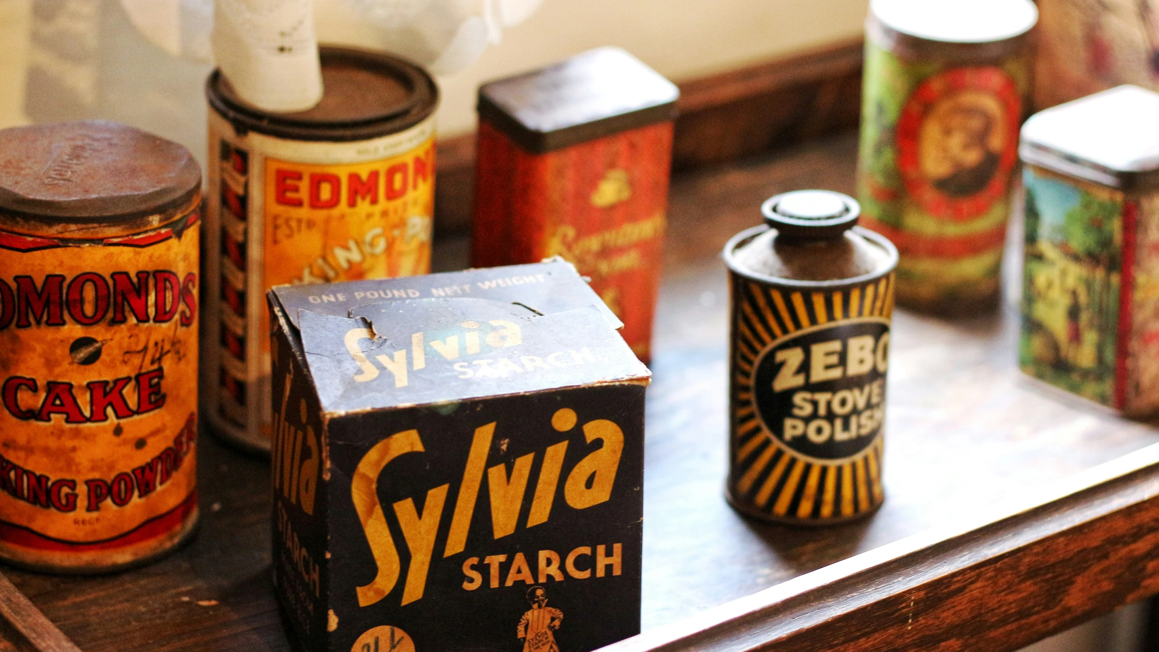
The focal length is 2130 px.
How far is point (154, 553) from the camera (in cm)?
77.0
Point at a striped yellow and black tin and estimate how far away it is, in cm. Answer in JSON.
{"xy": [808, 363], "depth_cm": 77.0}
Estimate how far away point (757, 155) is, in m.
1.098
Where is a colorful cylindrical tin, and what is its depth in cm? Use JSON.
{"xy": [306, 211], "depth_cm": 79.1}
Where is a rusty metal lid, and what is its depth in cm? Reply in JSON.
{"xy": [342, 102], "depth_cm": 80.9}
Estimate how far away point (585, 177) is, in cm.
85.1
